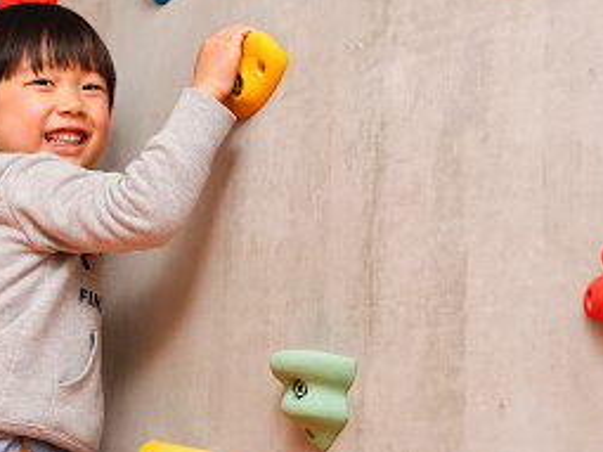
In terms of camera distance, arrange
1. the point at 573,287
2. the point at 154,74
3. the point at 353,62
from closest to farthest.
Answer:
1. the point at 573,287
2. the point at 353,62
3. the point at 154,74

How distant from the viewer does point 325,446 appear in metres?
1.30

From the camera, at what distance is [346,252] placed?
1334mm

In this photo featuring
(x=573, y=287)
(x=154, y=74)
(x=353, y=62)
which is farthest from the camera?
(x=154, y=74)

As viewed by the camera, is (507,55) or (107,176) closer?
(507,55)

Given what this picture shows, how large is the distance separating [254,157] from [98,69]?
0.99 ft

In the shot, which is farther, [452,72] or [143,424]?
[143,424]

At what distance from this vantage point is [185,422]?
1516 millimetres

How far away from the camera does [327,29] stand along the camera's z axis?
1.42 m

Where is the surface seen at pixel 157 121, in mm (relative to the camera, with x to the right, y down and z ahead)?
(-193, -139, 1694)

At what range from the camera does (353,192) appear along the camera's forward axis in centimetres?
134

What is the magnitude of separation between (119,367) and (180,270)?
7.1 inches

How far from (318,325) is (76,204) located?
33 cm

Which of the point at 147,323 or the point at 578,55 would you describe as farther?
the point at 147,323

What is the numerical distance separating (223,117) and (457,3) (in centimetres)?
32

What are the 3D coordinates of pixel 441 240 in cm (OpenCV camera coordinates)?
(13, 1, 123)

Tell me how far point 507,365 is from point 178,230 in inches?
20.9

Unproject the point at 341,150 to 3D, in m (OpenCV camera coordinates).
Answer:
(0.04, -0.08, 1.37)

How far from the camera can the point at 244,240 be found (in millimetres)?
1477

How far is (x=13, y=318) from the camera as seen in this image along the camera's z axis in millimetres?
1523

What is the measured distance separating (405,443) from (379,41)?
42 centimetres

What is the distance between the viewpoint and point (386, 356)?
1.26 meters

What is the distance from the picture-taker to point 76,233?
147 cm
